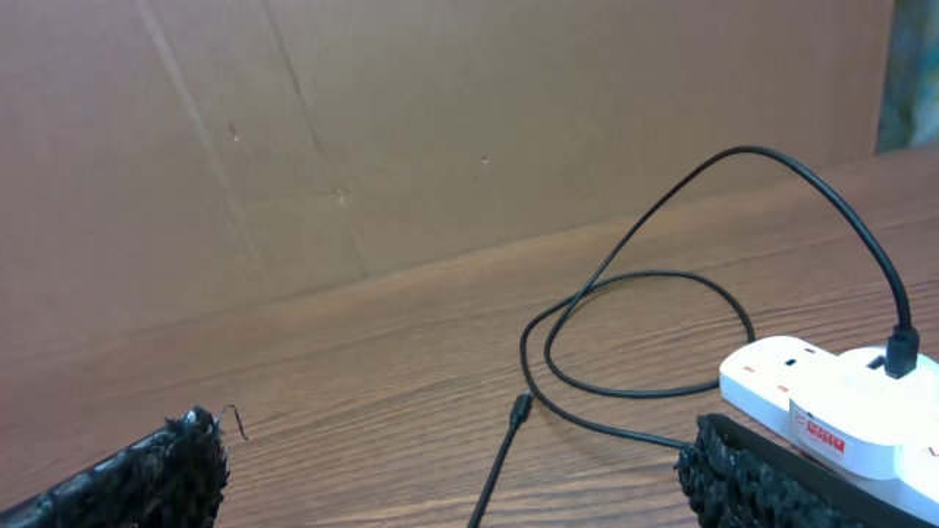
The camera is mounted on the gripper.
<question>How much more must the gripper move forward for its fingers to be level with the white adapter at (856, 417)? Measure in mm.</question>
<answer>101 millimetres</answer>
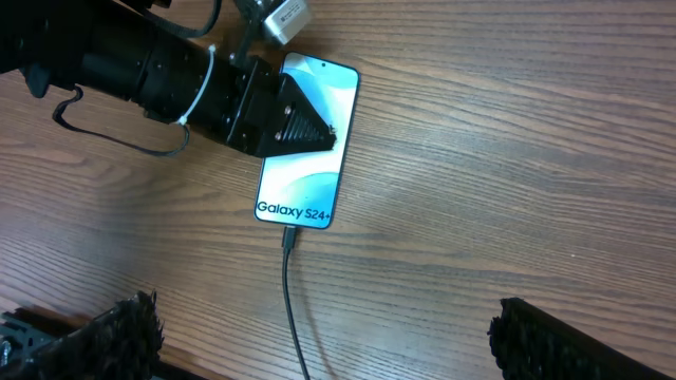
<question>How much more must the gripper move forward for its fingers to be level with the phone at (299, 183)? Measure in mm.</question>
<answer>233 millimetres</answer>
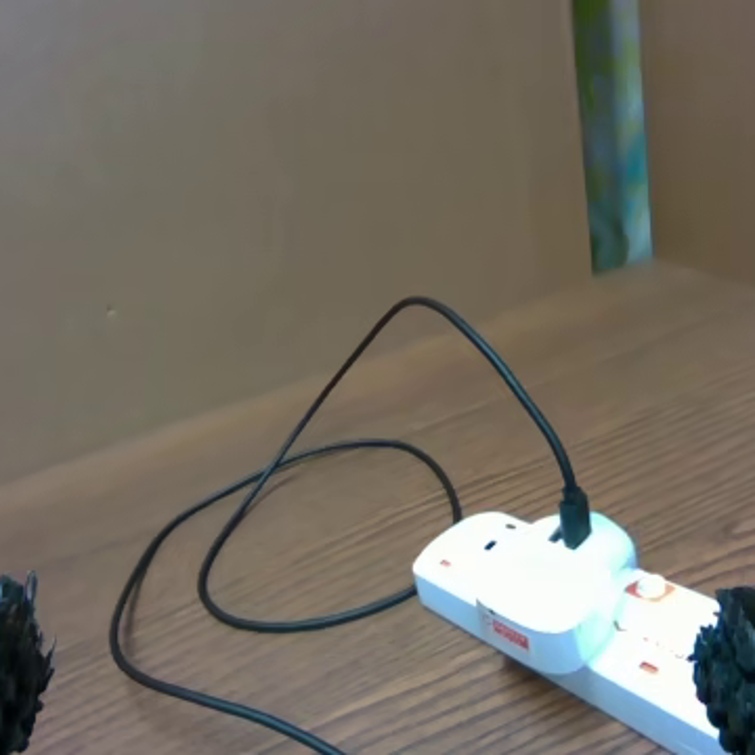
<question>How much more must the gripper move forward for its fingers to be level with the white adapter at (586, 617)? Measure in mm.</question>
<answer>133 millimetres</answer>
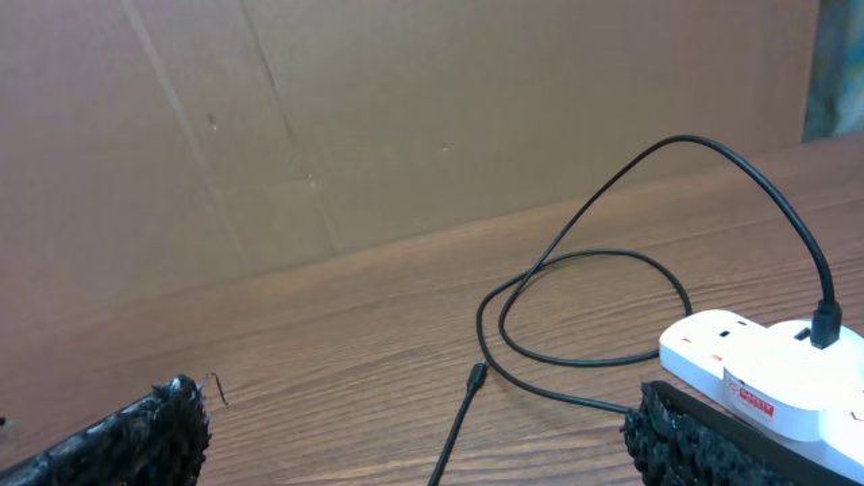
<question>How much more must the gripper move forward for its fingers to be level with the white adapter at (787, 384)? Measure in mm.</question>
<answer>101 millimetres</answer>
